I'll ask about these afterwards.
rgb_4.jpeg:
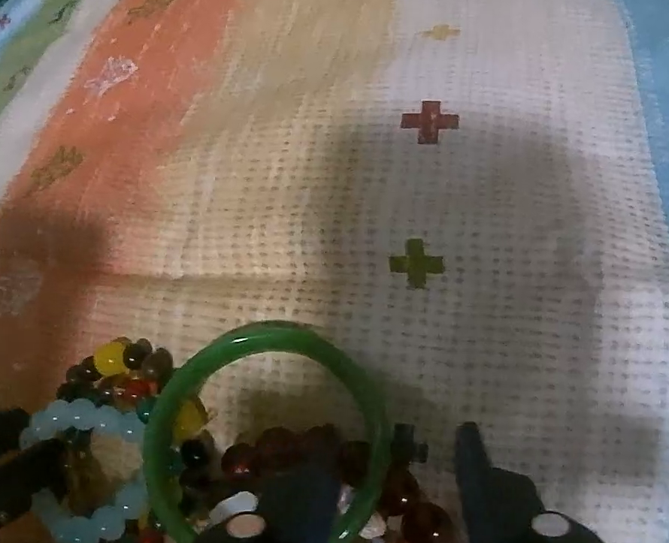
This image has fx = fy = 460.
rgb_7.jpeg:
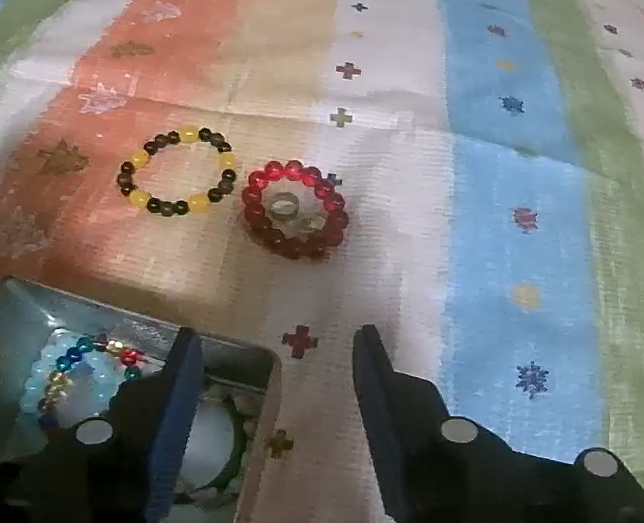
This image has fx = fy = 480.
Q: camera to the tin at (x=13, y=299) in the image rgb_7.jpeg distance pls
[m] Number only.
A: 0.200
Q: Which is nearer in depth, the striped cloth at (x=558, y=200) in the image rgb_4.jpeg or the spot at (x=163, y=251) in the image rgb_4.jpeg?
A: striped cloth at (x=558, y=200) in the image rgb_4.jpeg
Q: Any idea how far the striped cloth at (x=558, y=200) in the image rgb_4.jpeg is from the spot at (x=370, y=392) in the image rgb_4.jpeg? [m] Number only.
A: 0.085
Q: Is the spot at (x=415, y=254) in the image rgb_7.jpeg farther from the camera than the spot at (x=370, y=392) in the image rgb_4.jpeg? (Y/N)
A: Y
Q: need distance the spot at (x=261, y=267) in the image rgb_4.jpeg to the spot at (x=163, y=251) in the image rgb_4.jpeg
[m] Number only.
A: 0.045
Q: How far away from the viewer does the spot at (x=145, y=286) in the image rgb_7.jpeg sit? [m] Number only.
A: 0.270
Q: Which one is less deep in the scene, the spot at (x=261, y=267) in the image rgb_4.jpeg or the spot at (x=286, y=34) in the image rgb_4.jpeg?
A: spot at (x=261, y=267) in the image rgb_4.jpeg
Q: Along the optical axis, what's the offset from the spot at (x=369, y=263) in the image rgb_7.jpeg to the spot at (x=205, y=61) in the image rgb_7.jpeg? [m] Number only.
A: 0.078
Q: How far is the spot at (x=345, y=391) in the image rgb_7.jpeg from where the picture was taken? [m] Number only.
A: 0.250
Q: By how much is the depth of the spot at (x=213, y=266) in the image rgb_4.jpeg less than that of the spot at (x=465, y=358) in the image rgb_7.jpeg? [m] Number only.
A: 0.103
